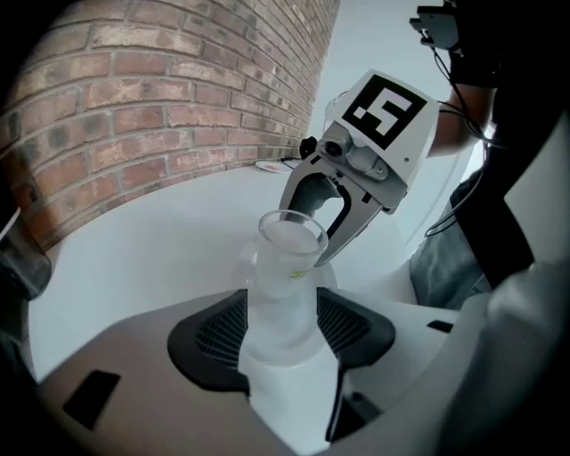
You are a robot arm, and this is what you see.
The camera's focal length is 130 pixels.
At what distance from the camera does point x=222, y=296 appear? 8 centimeters
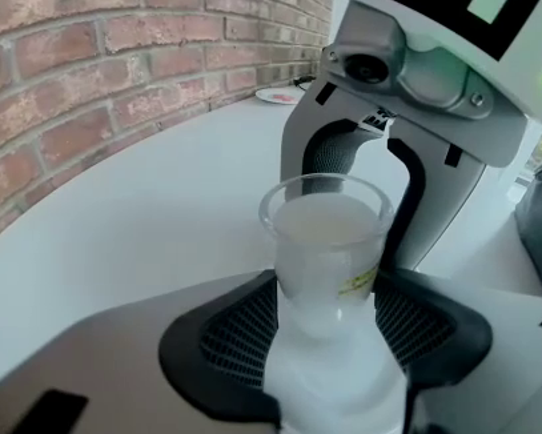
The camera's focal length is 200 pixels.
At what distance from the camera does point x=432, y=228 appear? 9 centimeters
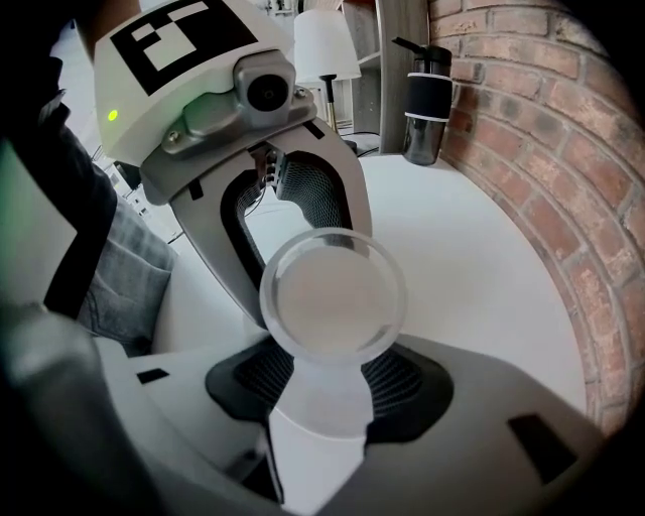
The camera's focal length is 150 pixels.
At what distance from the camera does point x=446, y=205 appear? 21 centimeters
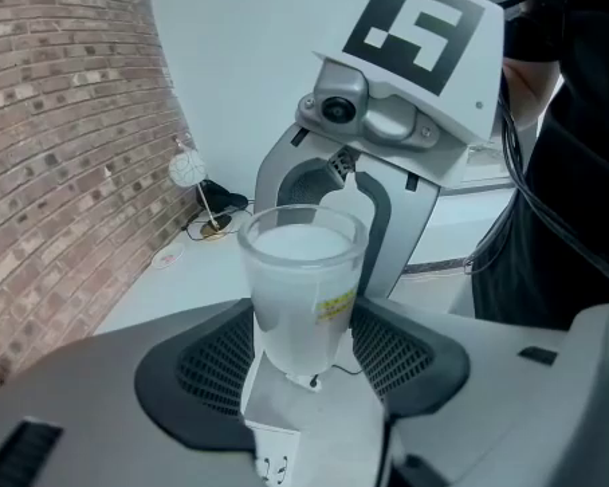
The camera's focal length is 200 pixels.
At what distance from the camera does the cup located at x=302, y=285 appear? 9 centimeters
